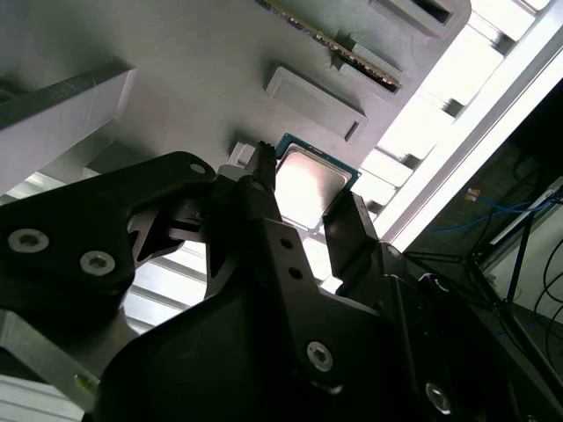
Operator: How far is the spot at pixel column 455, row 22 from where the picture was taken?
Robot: About 15.6 cm
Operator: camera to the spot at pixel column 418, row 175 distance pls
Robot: About 23.2 cm
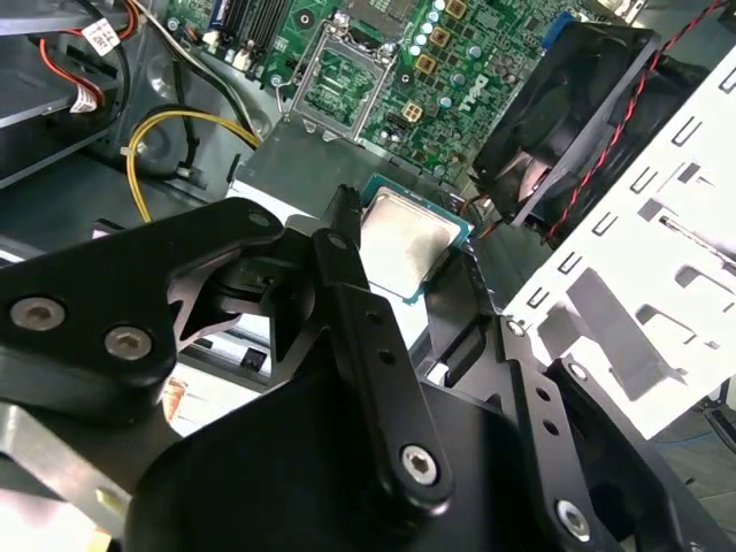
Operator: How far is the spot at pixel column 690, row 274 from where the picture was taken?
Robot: About 39.2 cm
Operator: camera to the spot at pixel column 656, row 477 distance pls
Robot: About 9.1 cm
